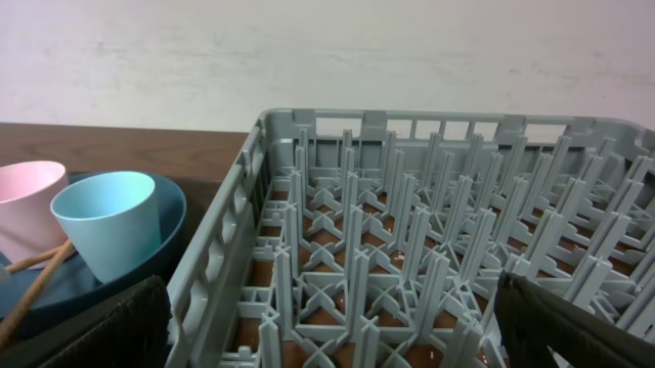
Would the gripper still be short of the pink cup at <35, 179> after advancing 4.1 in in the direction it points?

Yes.

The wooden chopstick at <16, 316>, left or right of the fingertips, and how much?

8 in left to line up with the wooden chopstick at <16, 316>.

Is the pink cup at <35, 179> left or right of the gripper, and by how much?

Looks like 11 in left.

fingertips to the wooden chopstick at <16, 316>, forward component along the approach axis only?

3 in along the approach axis.

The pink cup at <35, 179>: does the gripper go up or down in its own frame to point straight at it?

To aim directly at the pink cup at <35, 179>, the end effector must shift, in its own frame, down.

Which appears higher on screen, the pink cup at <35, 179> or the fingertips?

The pink cup at <35, 179> is higher in the picture.

